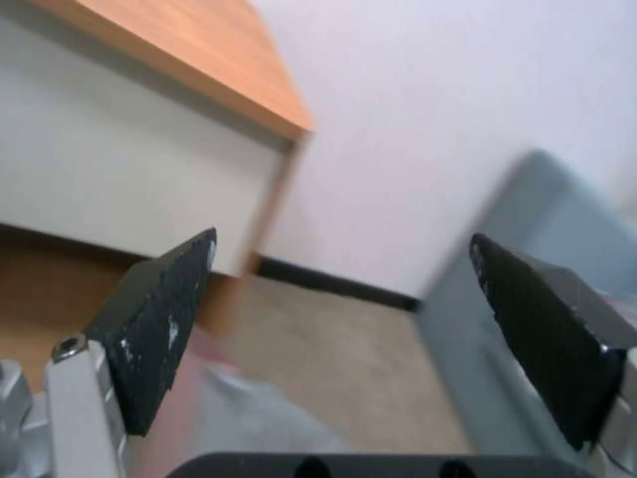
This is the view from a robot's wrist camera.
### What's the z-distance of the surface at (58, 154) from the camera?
I'd say 0.237 m.

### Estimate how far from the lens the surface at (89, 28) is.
Around 0.196 m.

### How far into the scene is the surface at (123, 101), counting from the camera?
It's roughly 0.233 m from the lens.

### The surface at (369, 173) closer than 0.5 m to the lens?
no

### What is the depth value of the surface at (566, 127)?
Close to 0.932 m.

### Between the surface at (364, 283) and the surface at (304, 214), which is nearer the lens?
The closer one is the surface at (304, 214).

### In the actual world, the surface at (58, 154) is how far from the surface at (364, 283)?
Around 0.858 m.

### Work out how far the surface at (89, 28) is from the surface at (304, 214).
I'd say 0.628 m.

